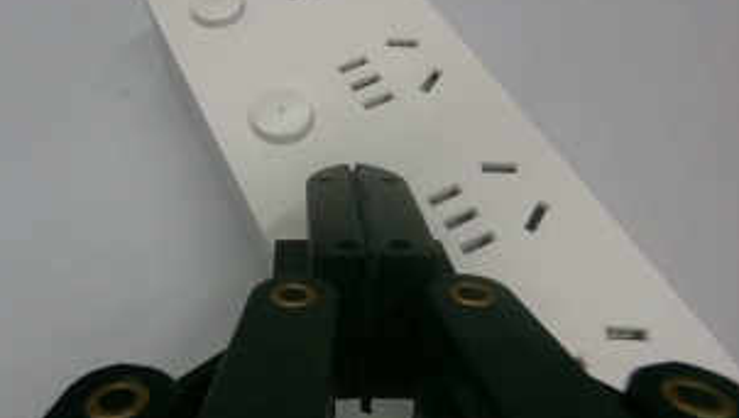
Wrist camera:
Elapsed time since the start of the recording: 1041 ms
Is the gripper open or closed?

It is closed.

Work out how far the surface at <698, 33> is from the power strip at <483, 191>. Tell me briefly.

The distance is about 122 millimeters.

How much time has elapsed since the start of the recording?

1041 ms

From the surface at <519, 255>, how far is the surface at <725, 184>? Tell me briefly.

Straight line: 86 millimeters.

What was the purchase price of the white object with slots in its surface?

The price cannot be determined from the photo.

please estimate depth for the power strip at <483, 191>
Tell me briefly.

It's about 118 millimeters away.

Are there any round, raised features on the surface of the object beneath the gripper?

Yes, there are.

